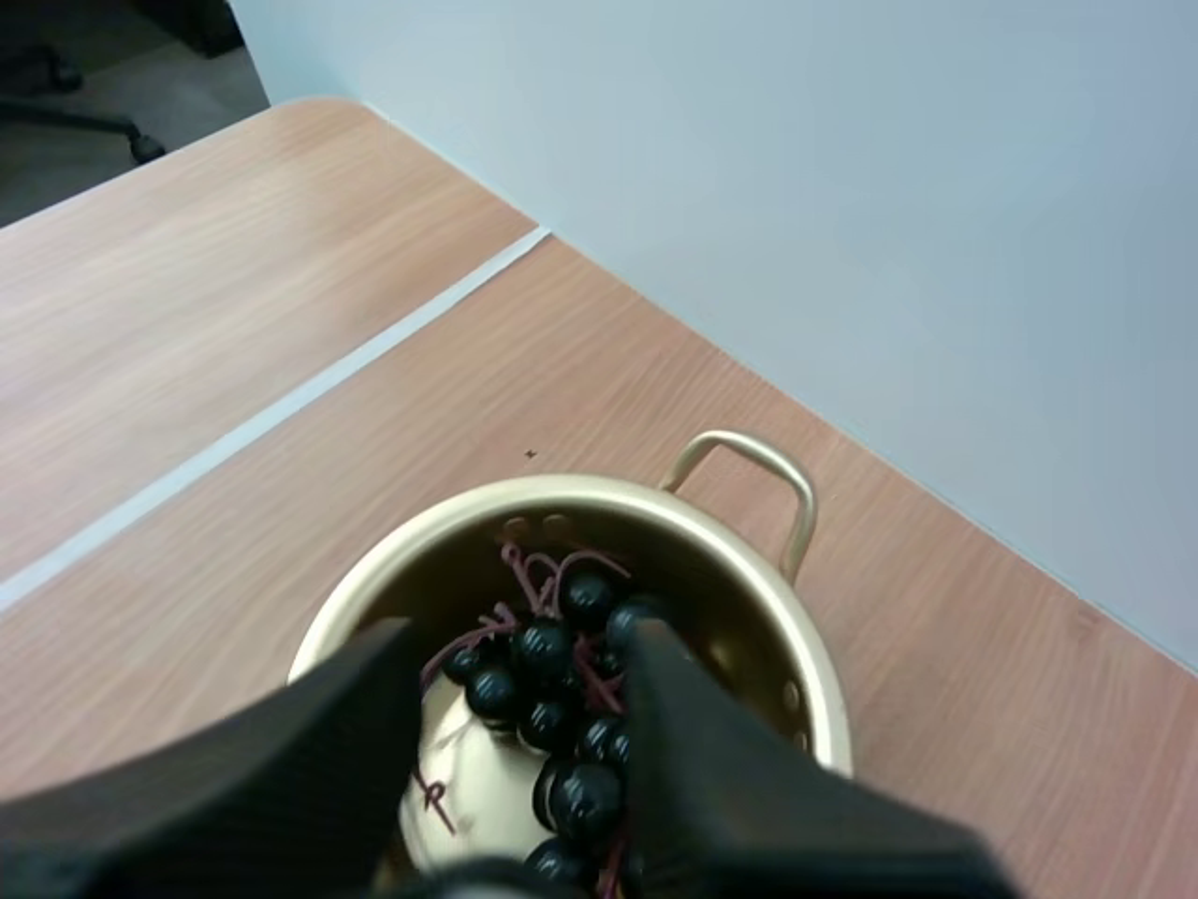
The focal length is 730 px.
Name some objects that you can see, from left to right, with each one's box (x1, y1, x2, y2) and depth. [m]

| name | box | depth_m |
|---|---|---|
| black office chair | [0, 45, 167, 165] | 1.688 |
| gold metal pot | [288, 431, 852, 775] | 0.247 |

